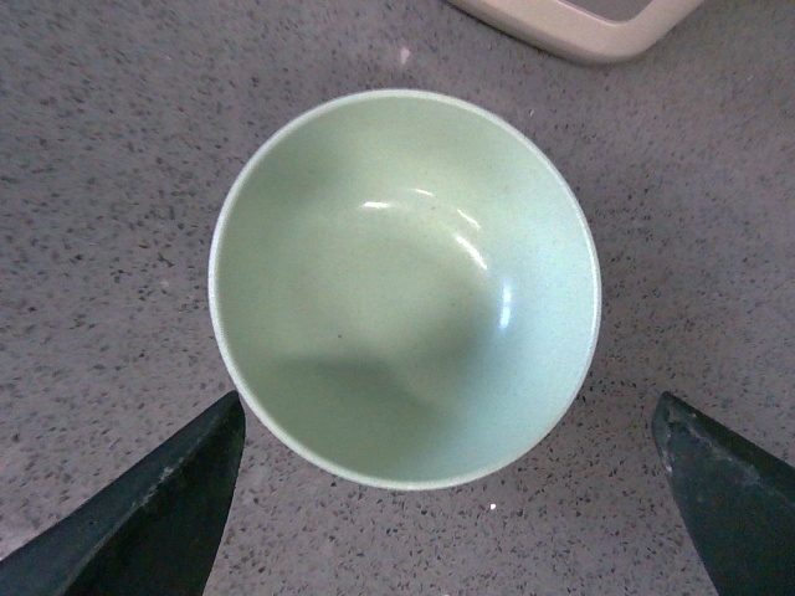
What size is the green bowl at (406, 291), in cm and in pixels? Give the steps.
True span: about 11.9 cm
Opposite edges: (404, 91), (404, 488)
Span in the image = 488 - 91 = 397 px
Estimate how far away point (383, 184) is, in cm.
19.4
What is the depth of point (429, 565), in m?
0.207
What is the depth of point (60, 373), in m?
0.188
